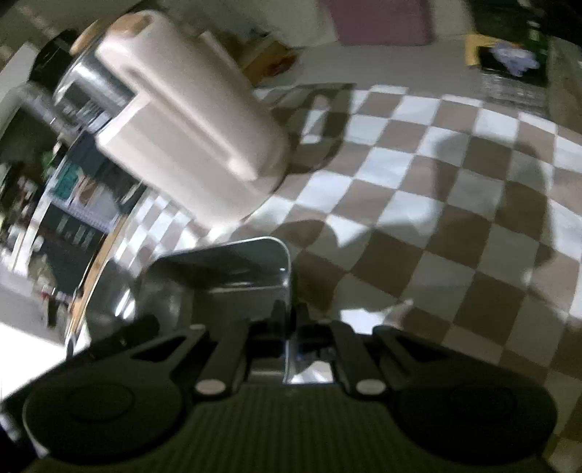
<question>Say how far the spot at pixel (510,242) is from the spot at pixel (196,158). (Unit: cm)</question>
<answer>23.6 cm.</answer>
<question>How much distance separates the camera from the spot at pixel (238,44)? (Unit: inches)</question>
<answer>79.1 in.</answer>
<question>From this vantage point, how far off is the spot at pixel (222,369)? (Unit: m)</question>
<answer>0.066 m.</answer>
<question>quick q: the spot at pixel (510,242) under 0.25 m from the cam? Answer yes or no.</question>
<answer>Yes.</answer>
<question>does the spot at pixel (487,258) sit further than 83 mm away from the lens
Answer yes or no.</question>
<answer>Yes.</answer>
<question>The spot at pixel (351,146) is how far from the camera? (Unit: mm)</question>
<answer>225 mm.</answer>
